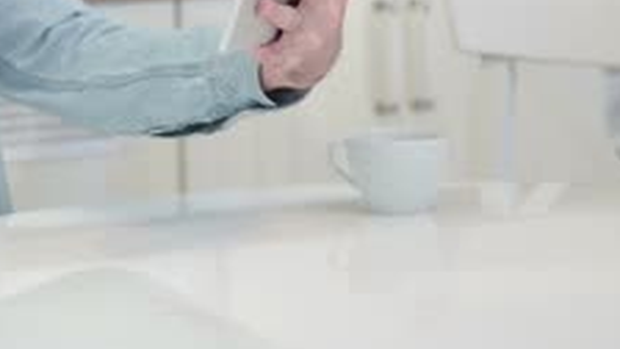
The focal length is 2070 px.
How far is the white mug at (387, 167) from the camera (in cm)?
174.6
